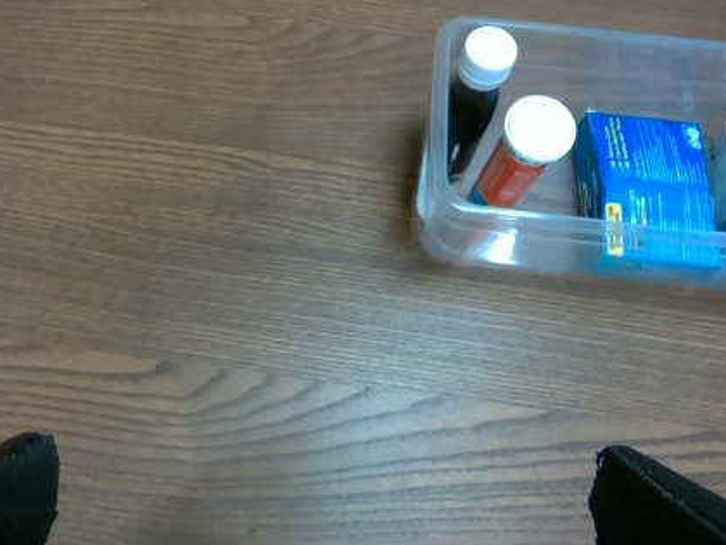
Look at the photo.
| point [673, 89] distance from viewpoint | 385 mm. |
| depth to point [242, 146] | 411 mm. |
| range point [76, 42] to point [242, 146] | 164 mm. |
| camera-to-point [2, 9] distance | 429 mm. |
